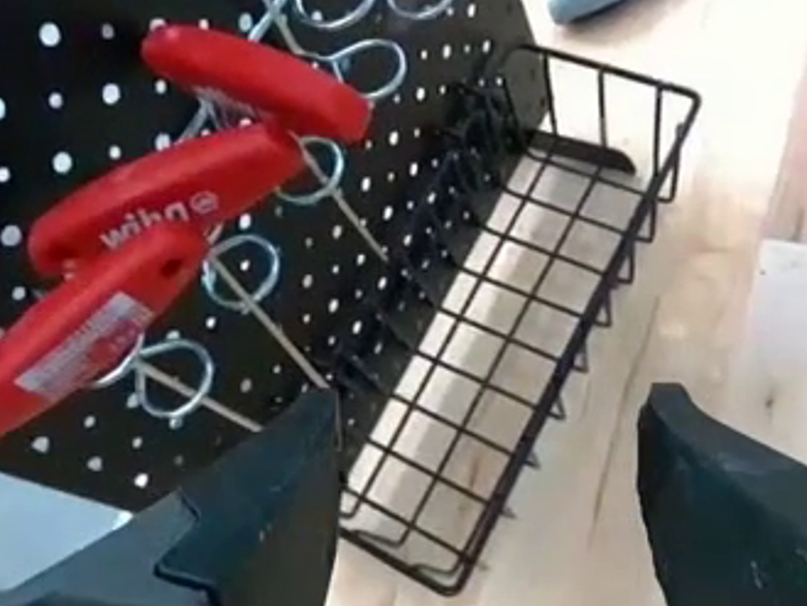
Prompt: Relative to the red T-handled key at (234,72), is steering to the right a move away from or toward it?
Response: Away from.

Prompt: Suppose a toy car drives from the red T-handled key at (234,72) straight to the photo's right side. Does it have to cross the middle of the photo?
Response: Yes.

